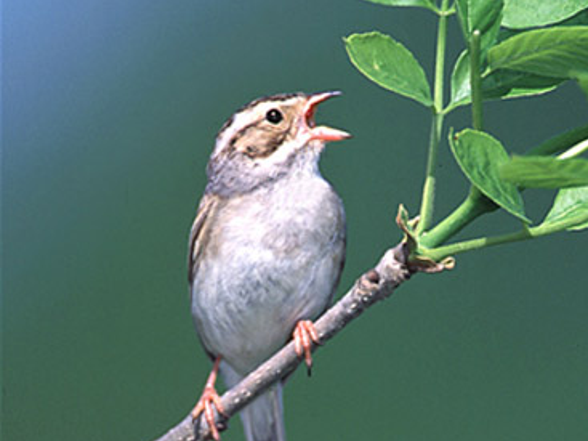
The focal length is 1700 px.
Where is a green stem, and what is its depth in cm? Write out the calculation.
Pixel: (434, 127)
Edges: (423, 230), (444, 12)
Size in the image = √((444 - 423)² + (230 - 12)²) = 219 px
Real size ≈ 5.7 cm
Depth = focal length · real size / size in the image = 1700 · 5.7 / 219 = 44.2 cm
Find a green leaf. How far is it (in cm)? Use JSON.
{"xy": [579, 52], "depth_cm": 40.5}
